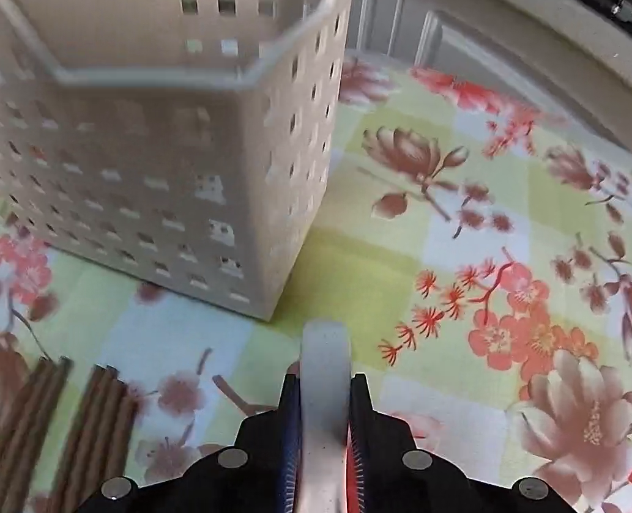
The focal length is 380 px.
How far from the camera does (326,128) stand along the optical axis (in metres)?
0.134

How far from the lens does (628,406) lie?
0.132 meters

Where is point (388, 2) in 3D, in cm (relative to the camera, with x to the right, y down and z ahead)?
(11.6, -43.2, 52.3)

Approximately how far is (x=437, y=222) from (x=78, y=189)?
162mm

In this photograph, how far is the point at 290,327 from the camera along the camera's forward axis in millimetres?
151

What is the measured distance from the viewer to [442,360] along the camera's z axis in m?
0.145

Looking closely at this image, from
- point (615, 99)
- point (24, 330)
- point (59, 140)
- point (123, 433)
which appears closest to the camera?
point (59, 140)

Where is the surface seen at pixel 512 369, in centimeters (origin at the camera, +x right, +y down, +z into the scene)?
(8.6, 4.7, 14.4)

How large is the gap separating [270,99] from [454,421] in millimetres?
129

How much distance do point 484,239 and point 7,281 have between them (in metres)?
0.258

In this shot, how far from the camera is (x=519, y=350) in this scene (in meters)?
0.149

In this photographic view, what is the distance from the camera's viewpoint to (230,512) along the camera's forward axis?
0.063m

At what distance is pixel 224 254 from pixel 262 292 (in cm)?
2.2

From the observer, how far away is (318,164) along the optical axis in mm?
144

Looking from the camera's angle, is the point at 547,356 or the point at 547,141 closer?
the point at 547,356

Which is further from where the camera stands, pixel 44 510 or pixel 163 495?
pixel 44 510

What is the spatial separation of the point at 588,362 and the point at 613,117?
0.308 m

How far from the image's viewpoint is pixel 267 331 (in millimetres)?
149

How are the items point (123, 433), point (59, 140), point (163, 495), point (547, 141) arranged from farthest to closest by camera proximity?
1. point (547, 141)
2. point (123, 433)
3. point (59, 140)
4. point (163, 495)

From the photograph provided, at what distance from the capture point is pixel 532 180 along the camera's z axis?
21.4cm

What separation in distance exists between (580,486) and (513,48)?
1.521 ft

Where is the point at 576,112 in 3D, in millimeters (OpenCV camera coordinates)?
(295, -176, 337)
